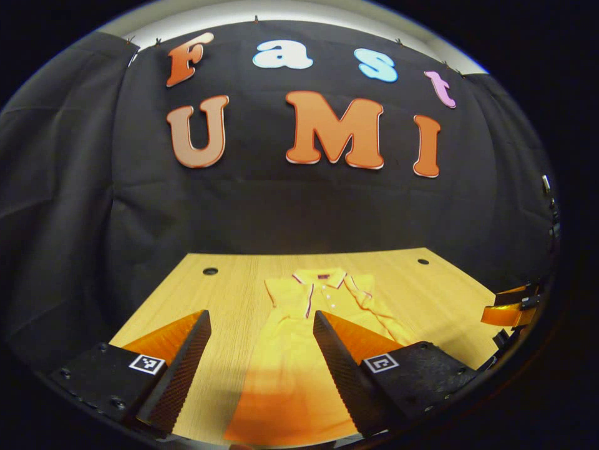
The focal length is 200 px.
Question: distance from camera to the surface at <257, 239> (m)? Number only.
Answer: 0.783

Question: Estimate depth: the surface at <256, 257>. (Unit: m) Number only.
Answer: 0.784

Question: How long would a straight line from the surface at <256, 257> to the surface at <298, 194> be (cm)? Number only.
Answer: 32.9

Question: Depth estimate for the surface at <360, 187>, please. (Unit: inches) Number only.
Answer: 29.7

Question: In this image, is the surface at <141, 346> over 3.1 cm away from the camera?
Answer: yes

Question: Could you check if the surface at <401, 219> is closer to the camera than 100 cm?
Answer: yes

